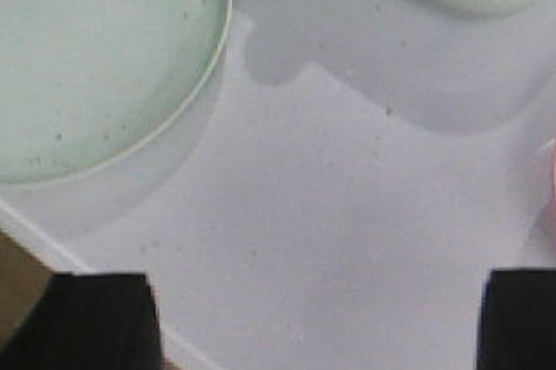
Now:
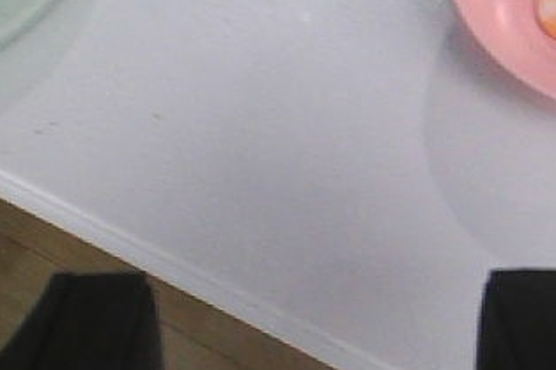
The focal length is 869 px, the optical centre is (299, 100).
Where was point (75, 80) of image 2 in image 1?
[176, 203]
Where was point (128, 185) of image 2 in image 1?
[212, 318]
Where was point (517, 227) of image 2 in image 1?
out of view
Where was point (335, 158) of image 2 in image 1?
[412, 324]
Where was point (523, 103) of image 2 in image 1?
out of view
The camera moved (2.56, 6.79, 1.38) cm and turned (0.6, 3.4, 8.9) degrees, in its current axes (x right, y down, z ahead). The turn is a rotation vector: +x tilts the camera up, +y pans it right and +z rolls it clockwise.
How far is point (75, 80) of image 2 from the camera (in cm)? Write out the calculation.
Same point in image 1: (176, 203)
Lens distortion: small
Without the rotation = (176, 203) rotated by (-0.6, -3.4, -8.9) degrees = (141, 235)
Parallax in y = 235 - 80 = 155 px
Pixels from centre = 235 - 100 = 135 px
Depth = (focal length * move down - pixels from centre * move ahead) / parallax = (869 * 6.79 - 135 * 1.38) / 155 = (5900.51 - 186.3) / 155 = 5714.21 / 155 = 36.9 cm
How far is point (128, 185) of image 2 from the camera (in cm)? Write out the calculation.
Same point in image 1: (212, 318)
Lens distortion: small
Without the rotation = (212, 318) rotated by (-0.6, -3.4, -8.9) degrees = (195, 344)
Parallax in y = 344 - 185 = 159 px
Pixels from centre = 344 - 100 = 244 px
Depth = (focal length * move down - pixels from centre * move ahead) / parallax = (869 * 6.79 - 244 * 1.38) / 159 = (5900.51 - 336.72) / 159 = 5563.79 / 159 = 35.0 cm
